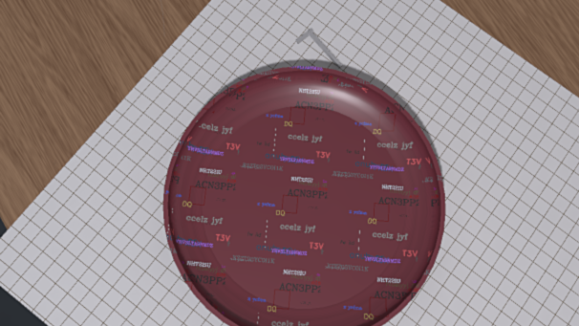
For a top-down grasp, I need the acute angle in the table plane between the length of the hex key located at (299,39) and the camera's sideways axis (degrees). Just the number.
50
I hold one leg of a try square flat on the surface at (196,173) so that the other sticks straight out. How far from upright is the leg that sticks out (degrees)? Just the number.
20
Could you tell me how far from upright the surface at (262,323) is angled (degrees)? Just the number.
60
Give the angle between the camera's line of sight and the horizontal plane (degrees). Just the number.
78
